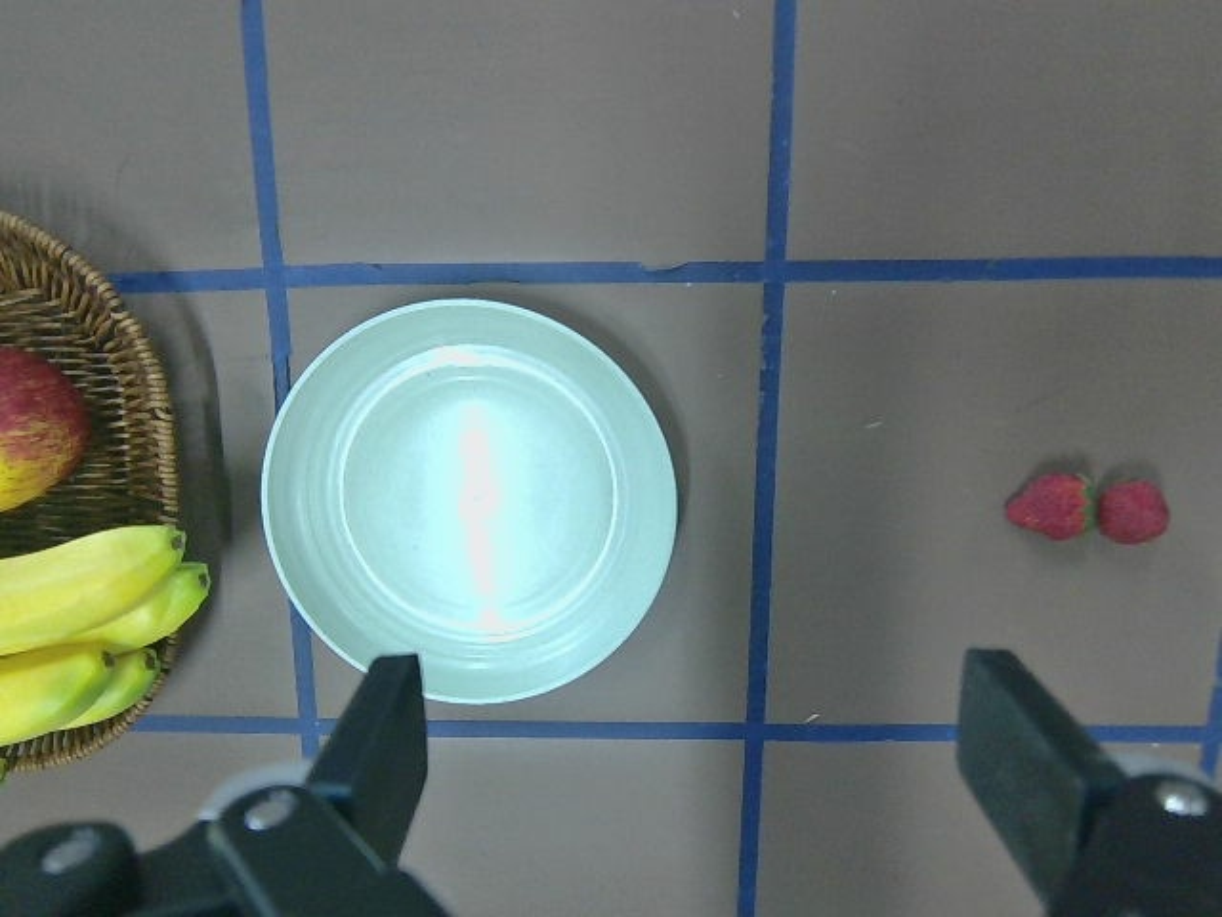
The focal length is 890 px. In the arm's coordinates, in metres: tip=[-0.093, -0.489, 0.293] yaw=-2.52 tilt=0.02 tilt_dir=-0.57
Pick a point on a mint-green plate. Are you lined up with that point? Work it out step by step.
Mint-green plate: pixel (468, 476)
Where the gripper would land: (666, 425)
Error right in the picture ~ -0.098 m
Error up in the picture ~ -0.023 m
Picture right, in the arm's axes = (cos(yaw), sin(yaw)) = (cos(-2.52), sin(-2.52)) = (-0.813, -0.582)
Picture up, in the arm's axes = (-sin(yaw), cos(yaw)) = (0.582, -0.813)
Move = error right * picture right + error up * picture up = -0.098 * (-0.813, -0.582) + (-0.023) * (0.582, -0.813) = (0.066, 0.076) m
Target = tip + move = (-0.093, -0.489) + (0.066, 0.076) = (-0.027, -0.413) m
Length of the move = sqrt(0.066**2 + 0.076**2) = 0.101 m
Lined up (within 0.02 m)? 0.101 >= 0.02, so no
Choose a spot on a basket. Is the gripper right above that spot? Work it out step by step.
Basket: pixel (62, 310)
Where the gripper would land: (666, 425)
Error right in the picture ~ -0.292 m
Error up in the picture ~ 0.061 m
Picture right, in the arm's axes = (cos(yaw), sin(yaw)) = (cos(-2.52), sin(-2.52)) = (-0.813, -0.582)
Picture up, in the arm's axes = (-sin(yaw), cos(yaw)) = (0.582, -0.813)
Move = error right * picture right + error up * picture up = -0.292 * (-0.813, -0.582) + 0.061 * (0.582, -0.813) = (0.273, 0.120) m
Target = tip + move = (-0.093, -0.489) + (0.273, 0.120) = (0.180, -0.369) m
Length of the move = sqrt(0.273**2 + 0.120**2) = 0.298 m
Lined up (within 0.02 m)? 0.298 >= 0.02, so no
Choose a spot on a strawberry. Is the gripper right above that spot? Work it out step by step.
Strawberry: pixel (1054, 505)
Where the gripper would land: (666, 425)
Error right in the picture ~ 0.181 m
Error up in the picture ~ -0.035 m
Picture right, in the arm's axes = (cos(yaw), sin(yaw)) = (cos(-2.52), sin(-2.52)) = (-0.813, -0.582)
Picture up, in the arm's axes = (-sin(yaw), cos(yaw)) = (0.582, -0.813)
Move = error right * picture right + error up * picture up = 0.181 * (-0.813, -0.582) + (-0.035) * (0.582, -0.813) = (-0.168, -0.077) m
Target = tip + move = (-0.093, -0.489) + (-0.168, -0.077) = (-0.261, -0.566) m
Length of the move = sqrt((-0.168)**2 + (-0.077)**2) = 0.185 m
Lined up (within 0.02 m)? 0.185 >= 0.02, so no
